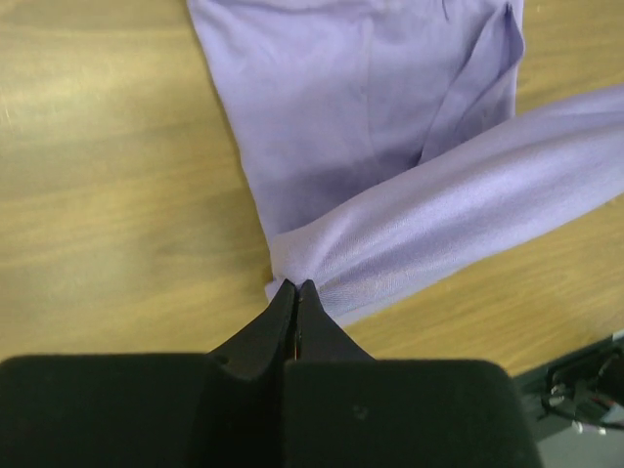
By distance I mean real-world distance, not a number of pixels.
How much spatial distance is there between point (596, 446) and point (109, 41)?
0.78 metres

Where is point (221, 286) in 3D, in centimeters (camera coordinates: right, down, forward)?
(-6.7, 3.9, 28.5)

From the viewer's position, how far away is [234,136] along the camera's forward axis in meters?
0.26

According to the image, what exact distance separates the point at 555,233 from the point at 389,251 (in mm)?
320

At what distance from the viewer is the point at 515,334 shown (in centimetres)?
42.5

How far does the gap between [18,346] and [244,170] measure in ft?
0.62

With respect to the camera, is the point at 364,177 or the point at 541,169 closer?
the point at 541,169

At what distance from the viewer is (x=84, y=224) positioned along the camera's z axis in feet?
0.79

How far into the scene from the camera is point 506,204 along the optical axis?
0.586 ft

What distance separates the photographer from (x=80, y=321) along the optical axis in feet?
0.84

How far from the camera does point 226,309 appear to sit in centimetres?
29.2

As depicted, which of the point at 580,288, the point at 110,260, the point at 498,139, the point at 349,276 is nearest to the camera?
the point at 349,276

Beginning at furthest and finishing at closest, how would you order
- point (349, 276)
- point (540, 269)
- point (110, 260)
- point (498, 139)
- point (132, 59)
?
1. point (540, 269)
2. point (110, 260)
3. point (132, 59)
4. point (498, 139)
5. point (349, 276)

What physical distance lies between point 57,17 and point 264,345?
22.5 centimetres

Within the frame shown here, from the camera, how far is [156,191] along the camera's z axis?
24.9cm

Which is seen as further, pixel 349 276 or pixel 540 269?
pixel 540 269

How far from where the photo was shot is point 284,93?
0.26m

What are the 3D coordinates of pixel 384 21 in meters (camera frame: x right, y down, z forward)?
(0.051, -0.148, 0.266)

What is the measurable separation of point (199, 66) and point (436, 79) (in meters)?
0.17

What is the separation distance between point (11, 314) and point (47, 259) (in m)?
0.04

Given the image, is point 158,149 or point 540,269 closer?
point 158,149

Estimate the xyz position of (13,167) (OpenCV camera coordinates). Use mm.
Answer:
(-171, -38, 219)

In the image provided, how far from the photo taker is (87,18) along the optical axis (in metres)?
0.21
